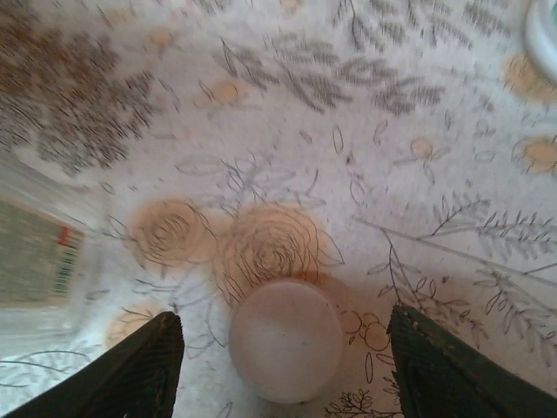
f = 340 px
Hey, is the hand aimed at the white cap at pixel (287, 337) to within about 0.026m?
yes

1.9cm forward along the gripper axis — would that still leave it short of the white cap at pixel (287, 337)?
no

